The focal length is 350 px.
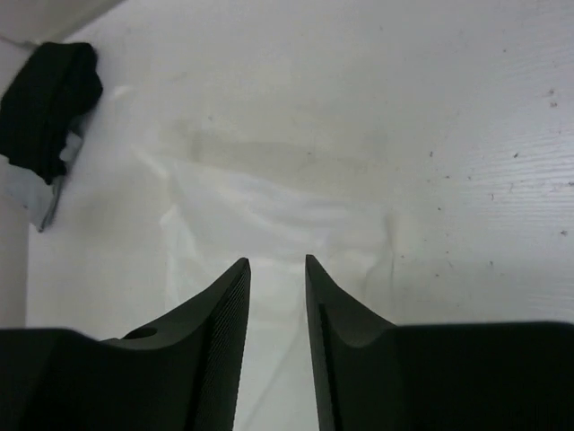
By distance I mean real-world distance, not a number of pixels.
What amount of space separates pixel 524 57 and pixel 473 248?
128 millimetres

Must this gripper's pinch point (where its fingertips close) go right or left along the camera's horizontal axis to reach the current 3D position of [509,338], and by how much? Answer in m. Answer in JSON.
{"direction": "right", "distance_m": 0.026}

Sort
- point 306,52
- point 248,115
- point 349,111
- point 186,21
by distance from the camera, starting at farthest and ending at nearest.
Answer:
1. point 186,21
2. point 248,115
3. point 306,52
4. point 349,111

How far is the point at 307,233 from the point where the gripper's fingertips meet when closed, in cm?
16.3

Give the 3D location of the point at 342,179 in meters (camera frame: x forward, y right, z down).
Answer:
(0.294, 0.045, -0.033)

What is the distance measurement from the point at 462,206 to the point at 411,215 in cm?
3.5

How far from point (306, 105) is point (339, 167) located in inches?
2.65

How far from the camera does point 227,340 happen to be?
0.302 ft

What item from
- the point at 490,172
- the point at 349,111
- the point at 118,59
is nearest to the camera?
the point at 490,172

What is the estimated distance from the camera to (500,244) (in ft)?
0.753

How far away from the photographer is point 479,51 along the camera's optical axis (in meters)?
0.240

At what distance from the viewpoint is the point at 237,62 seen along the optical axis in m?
0.364

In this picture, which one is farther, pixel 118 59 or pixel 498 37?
pixel 118 59

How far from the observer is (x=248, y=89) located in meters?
0.354

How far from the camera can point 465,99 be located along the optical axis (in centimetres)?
24.4

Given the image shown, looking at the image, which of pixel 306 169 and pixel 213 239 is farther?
pixel 213 239

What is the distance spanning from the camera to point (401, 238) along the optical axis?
0.265 meters

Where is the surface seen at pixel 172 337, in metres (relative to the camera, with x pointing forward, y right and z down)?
(0.071, -0.023, 0.024)

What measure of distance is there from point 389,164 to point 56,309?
1.860ft

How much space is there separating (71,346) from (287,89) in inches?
12.73

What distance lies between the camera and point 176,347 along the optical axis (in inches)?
2.38

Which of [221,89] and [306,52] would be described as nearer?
[306,52]

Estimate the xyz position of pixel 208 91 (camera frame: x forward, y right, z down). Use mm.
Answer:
(386, -88, -140)

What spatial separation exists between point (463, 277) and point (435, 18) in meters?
0.189

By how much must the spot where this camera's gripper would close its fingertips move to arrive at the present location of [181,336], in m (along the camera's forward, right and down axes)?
(-0.078, -0.017, 0.005)

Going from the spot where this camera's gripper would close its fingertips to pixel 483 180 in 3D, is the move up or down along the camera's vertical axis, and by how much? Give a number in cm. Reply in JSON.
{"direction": "up", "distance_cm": 4.5}

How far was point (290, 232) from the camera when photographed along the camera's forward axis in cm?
32.0
